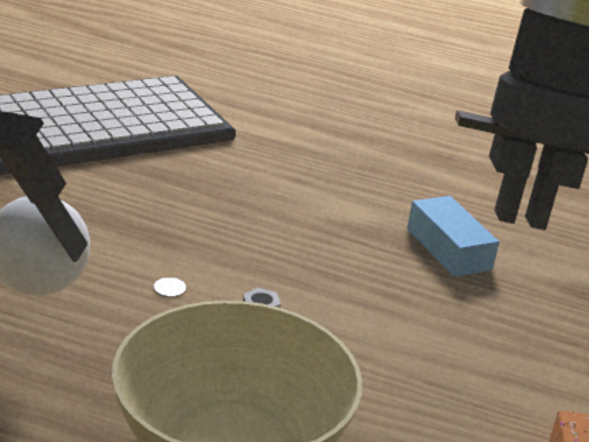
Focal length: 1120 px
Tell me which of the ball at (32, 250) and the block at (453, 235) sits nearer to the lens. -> The ball at (32, 250) and the block at (453, 235) differ in depth, and the closer of them is the ball.
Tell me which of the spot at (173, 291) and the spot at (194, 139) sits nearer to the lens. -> The spot at (173, 291) and the spot at (194, 139) differ in depth, and the closer of them is the spot at (173, 291).
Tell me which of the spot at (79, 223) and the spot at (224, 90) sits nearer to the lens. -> The spot at (79, 223) and the spot at (224, 90) differ in depth, and the closer of them is the spot at (79, 223).
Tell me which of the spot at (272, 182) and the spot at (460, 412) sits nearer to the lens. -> The spot at (272, 182) and the spot at (460, 412) differ in depth, and the closer of them is the spot at (460, 412).
